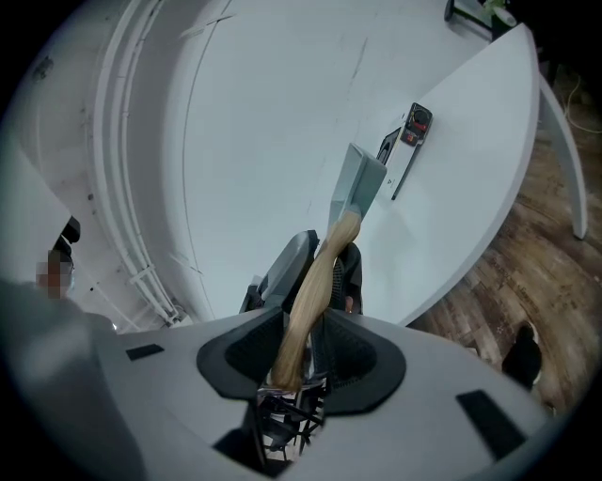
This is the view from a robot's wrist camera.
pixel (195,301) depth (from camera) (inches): 77.9
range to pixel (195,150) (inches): 31.3
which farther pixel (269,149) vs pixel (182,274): pixel (182,274)
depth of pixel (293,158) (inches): 26.9
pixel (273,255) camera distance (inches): 40.0
